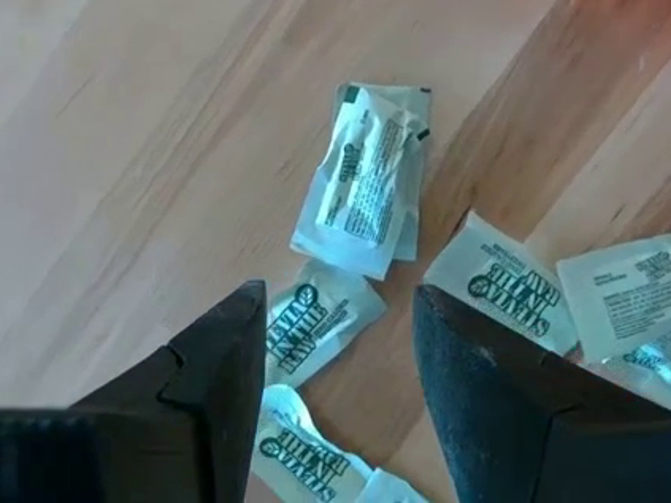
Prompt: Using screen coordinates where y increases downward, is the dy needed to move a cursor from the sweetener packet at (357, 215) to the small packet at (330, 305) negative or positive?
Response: positive

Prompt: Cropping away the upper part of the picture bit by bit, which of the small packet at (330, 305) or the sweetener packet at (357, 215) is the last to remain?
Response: the small packet

